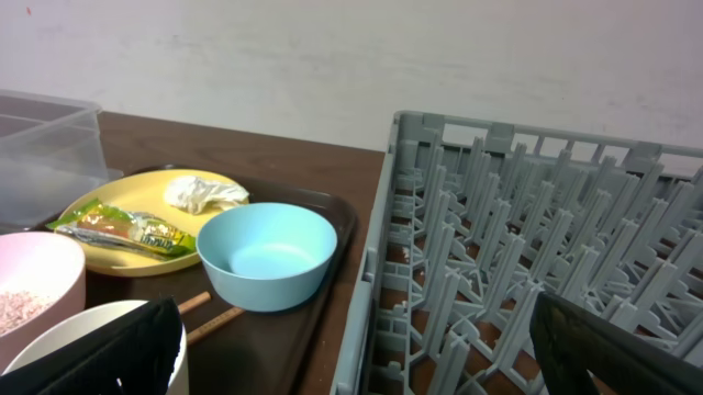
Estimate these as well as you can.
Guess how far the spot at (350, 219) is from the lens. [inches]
approx. 16.9 inches
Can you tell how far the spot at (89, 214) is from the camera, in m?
approx. 0.360 metres
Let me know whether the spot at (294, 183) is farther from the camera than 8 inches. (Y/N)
Y
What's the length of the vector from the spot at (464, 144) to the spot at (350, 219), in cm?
approx. 20.8 centimetres
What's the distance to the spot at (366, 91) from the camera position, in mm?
approx. 581 millimetres
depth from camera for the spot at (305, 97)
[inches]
approx. 23.8 inches
